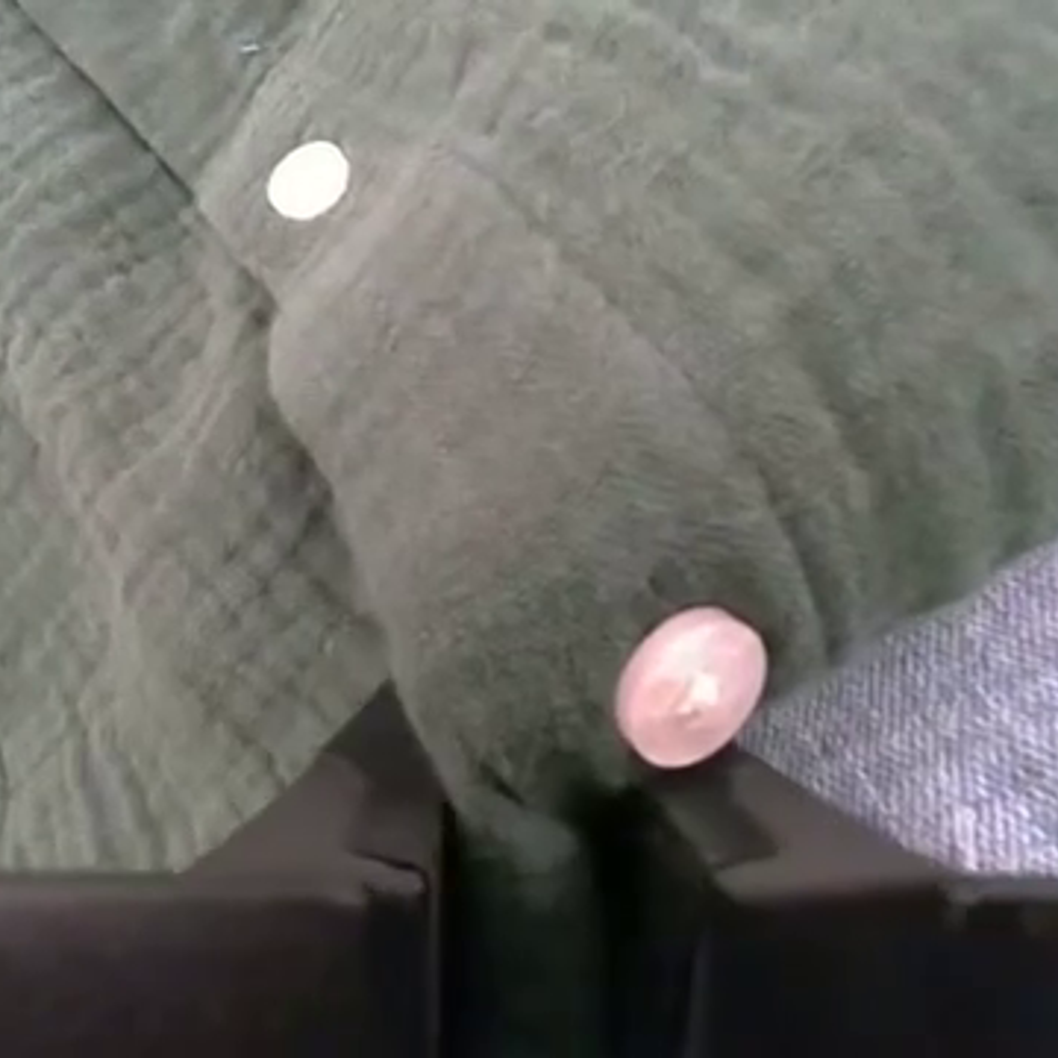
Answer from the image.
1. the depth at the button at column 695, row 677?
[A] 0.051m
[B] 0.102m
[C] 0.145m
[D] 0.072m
D
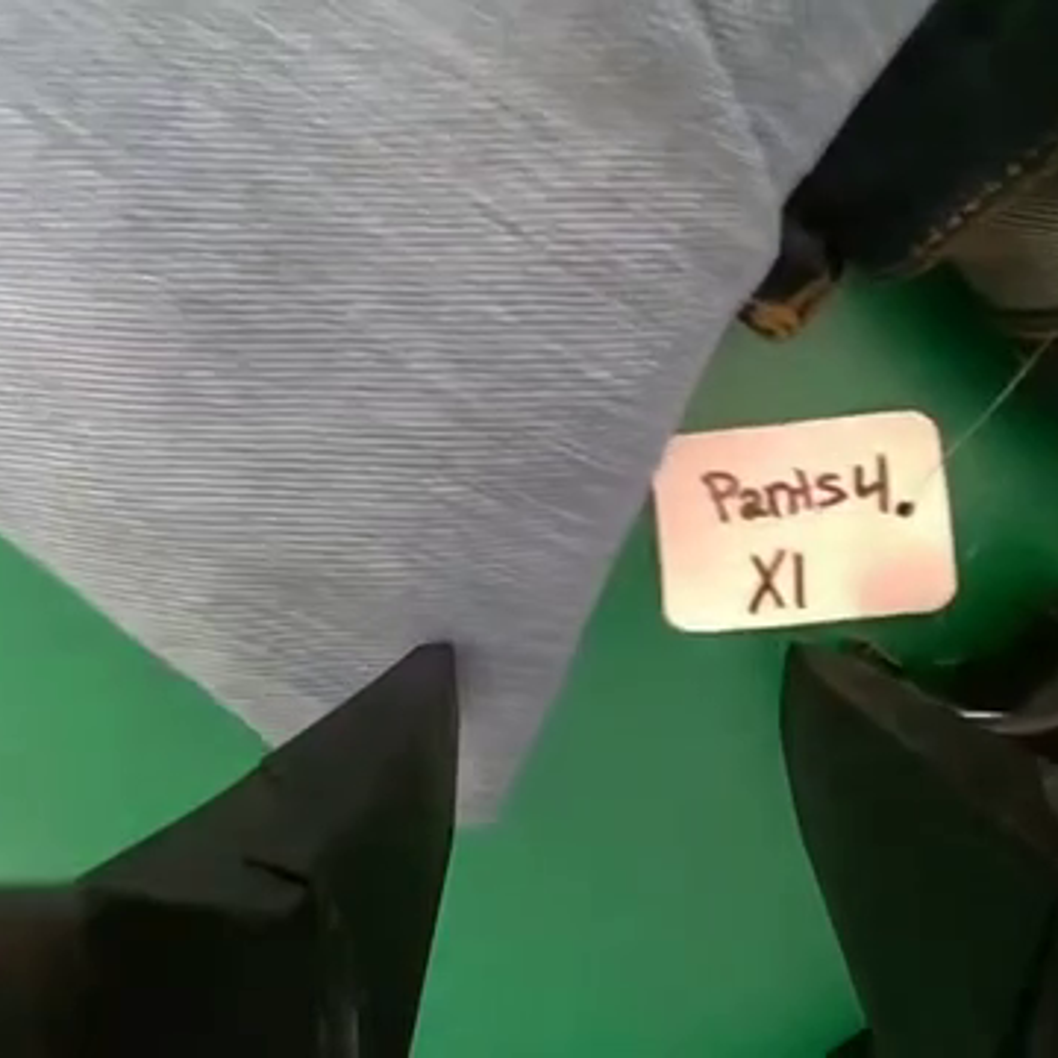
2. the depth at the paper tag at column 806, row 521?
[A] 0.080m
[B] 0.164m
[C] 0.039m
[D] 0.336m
B
